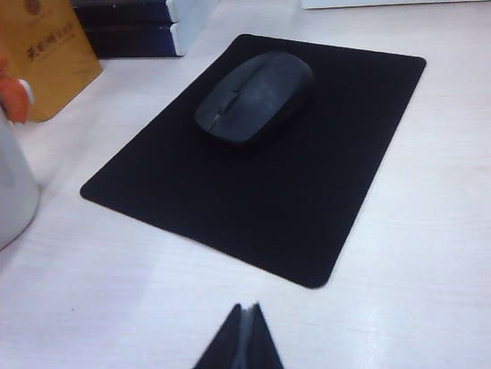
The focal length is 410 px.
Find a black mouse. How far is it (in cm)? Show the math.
Pixel: (254, 96)
Edge pixels: (208, 133), (302, 60)
Size in pixels = sqrt((302 - 208)^2 + (133 - 60)^2) = 119 px
True size ≈ 9.0 cm
Distance = focal length * true size / size in pixels = 410 * 9.0 / 119 = 31.0 cm
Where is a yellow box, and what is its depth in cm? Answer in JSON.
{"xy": [38, 28], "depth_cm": 32.0}
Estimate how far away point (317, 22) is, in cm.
40.9
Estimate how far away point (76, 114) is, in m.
0.35
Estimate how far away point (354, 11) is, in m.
0.42
